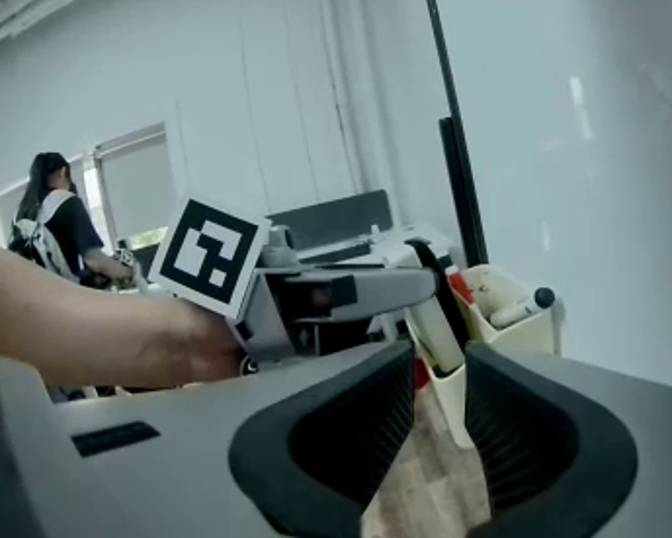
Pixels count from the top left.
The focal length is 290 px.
### What is the distance between the camera and the spot at (524, 114)?
14.5 centimeters

### Is it the case that the spot at (292, 85) is closer to the camera than the spot at (362, 270)?
no

### Compare the depth of the spot at (475, 208) and the spot at (485, 400). Which is farther?
the spot at (475, 208)

### At what distance from the camera does the spot at (592, 63) appear?
7.6 centimeters

